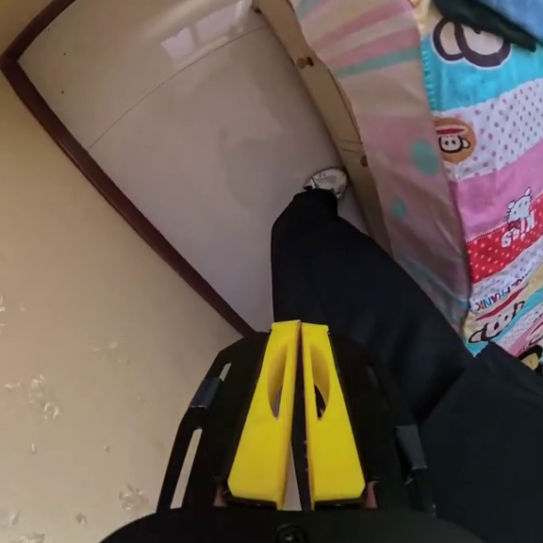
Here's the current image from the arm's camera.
Operator: Depth estimate for the point at 326,118, please. Round it.
Robot: 0.70 m
Operator: distance from the point at 416,125 to the point at 87,375? Round it.
Robot: 0.64 m
Operator: If I'm looking through this camera, how far away is the point at 108,406? Round it.
Robot: 0.35 m
Operator: Which object, the point at 265,296 or the point at 416,125, has more distance to the camera?
Robot: the point at 265,296
Operator: The point at 76,395 is less than 0.7 m from camera, true? Reply YES or NO.
Robot: YES
Operator: Give the depth of the point at 525,233 relative to the camera. Round it.
Robot: 0.36 m
Operator: From where this photo was taken, how far away is the point at 87,375? Round it.
Robot: 0.35 m
